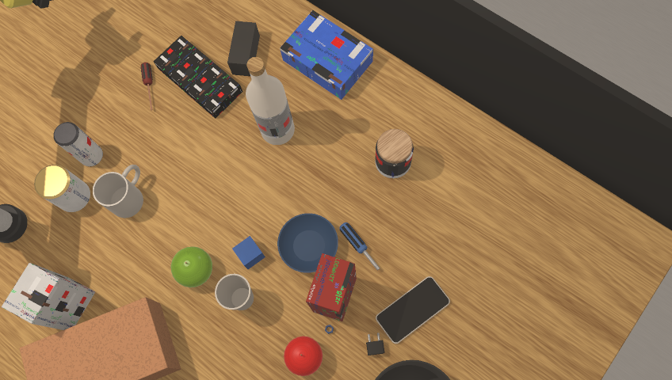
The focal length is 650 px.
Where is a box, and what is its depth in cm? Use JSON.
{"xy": [47, 298], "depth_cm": 119.3}
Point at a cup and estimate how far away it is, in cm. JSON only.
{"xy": [234, 292], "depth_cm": 134.1}
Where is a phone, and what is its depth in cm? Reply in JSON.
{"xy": [412, 309], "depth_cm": 130.9}
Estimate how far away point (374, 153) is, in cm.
142.1
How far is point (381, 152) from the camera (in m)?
1.31
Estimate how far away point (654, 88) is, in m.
2.42
